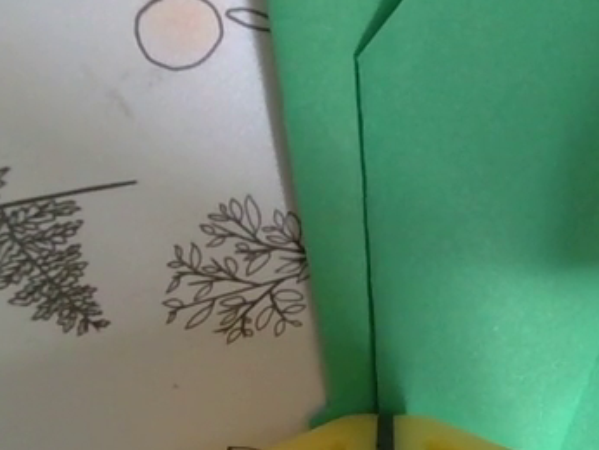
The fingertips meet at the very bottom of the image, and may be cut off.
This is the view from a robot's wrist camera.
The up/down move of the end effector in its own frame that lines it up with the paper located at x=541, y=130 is 43 millimetres up.
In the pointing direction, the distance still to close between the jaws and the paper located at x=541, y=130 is 8 millimetres.
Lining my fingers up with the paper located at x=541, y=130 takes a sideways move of 19 millimetres right.
